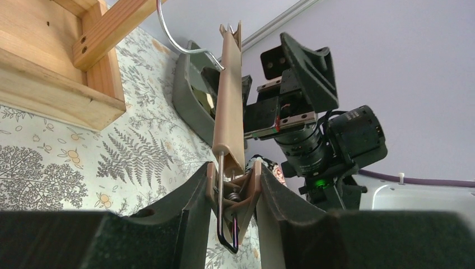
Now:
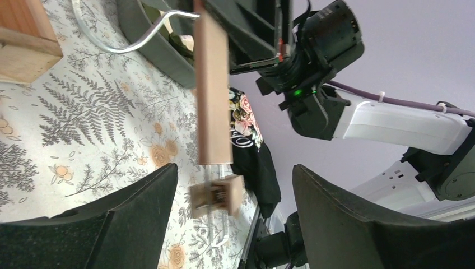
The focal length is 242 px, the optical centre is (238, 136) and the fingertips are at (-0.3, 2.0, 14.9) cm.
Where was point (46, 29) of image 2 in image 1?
[119, 93]
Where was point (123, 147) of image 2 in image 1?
[157, 192]
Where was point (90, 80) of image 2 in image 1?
[141, 136]
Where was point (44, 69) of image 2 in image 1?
[111, 120]
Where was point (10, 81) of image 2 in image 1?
[87, 128]
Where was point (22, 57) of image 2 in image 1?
[100, 109]
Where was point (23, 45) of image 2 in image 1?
[103, 101]
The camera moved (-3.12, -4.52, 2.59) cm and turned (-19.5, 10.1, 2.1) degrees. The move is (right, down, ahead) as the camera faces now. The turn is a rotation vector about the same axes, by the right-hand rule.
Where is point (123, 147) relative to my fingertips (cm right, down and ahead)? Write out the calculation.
Same point in image 1: (157, 192)
Lens distortion: small
Corrected for the turn = (157, 192) rotated by (19.5, -10.1, -2.1) degrees = (109, 113)
Shift in y = 113 - 147 = -34 px
Pixels from centre = 113 - 136 = -23 px
Depth = (focal length × move down - pixels from centre × move ahead) / shift = (242 × (-4.52) - (-23) × 2.59) / (-34) = (-1093.84 - (-59.57)) / (-34) = -1034.27 / (-34) = 30.4 cm
Right of the camera = (x - centre x) × depth / focal length = (123 - 238) × 30.4 / 242 = -14.4 cm
Down from the camera = (y - centre y) × depth / focal length = (147 - 136) × 30.4 / 242 = 1.4 cm
From the fingertips = (right, down, depth) - fingertips = (-14.4, 1.4, 30.4) - (-0.3, 2.0, 14.9) = (-14.1, -0.6, 15.5) cm
Between the fingers? no
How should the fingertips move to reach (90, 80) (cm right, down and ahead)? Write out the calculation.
Same point in image 1: (141, 136)
Lens distortion: small
Corrected for the turn = (141, 136) rotated by (19.5, -10.1, -2.1) degrees = (77, 51)
Shift in y = 51 - 80 = -29 px
Pixels from centre = 51 - 136 = -85 px
Depth = (focal length × move down - pixels from centre × move ahead) / shift = (242 × (-4.52) - (-85) × 2.59) / (-29) = (-1093.84 - (-220.15)) / (-29) = -873.69 / (-29) = 30.1 cm
Right of the camera ≈ -18.7 cm
Down from the camera ≈ -7.1 cm
From the fingertips = (right, down, depth) - fingertips = (-18.7, -7.1, 30.1) - (-0.3, 2.0, 14.9) = (-18.4, -9.1, 15.2) cm
Between the fingers? no
